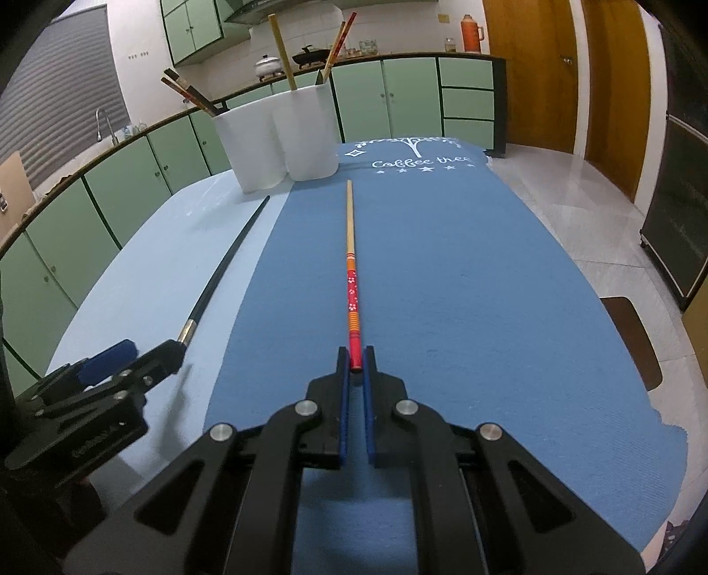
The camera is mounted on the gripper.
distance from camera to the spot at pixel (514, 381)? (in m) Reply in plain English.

It's 0.110 m away.

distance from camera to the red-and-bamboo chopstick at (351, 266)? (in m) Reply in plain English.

It's 0.182 m away.

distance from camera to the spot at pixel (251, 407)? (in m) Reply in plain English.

It's 0.123 m away.

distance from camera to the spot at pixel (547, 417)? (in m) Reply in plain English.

It's 0.092 m away.

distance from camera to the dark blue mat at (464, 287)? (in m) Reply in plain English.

It's 0.158 m away.

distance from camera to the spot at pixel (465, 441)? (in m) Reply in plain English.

It's 0.064 m away.

